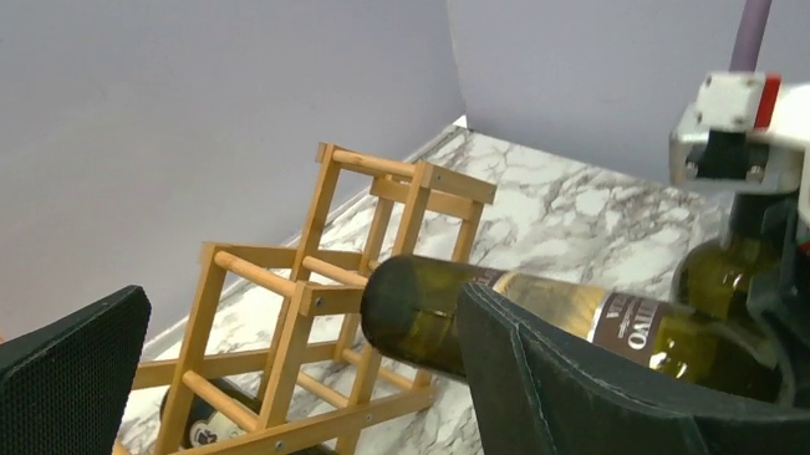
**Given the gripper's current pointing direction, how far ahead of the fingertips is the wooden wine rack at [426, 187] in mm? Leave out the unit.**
222

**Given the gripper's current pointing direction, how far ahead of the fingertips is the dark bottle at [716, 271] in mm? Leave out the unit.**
103

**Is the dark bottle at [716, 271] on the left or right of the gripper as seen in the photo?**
right

